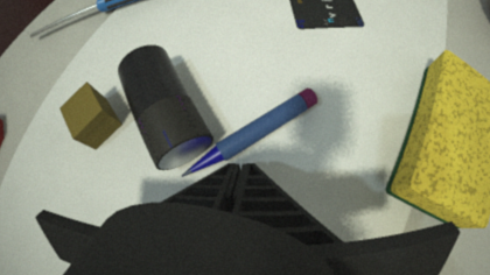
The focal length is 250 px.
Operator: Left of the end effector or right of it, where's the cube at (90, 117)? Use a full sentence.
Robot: Relative to the end effector, the cube at (90, 117) falls on the left.
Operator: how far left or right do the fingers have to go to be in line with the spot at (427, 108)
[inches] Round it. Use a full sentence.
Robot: Measured sideways from the fingers, the position of the spot at (427, 108) is 4 inches right.
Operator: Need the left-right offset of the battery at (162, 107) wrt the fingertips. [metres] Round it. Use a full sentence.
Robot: Compared with the fingertips, the battery at (162, 107) sits off to the side by 0.04 metres left.
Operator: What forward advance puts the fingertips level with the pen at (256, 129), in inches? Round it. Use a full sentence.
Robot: Measured along the approach axis, the fingertips are short of the pen at (256, 129) by 1 inch.
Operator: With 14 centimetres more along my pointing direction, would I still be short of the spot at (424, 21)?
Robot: no
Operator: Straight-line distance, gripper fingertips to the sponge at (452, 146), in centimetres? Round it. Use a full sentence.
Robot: From the end effector fingertips to the sponge at (452, 146) it is 11 centimetres.
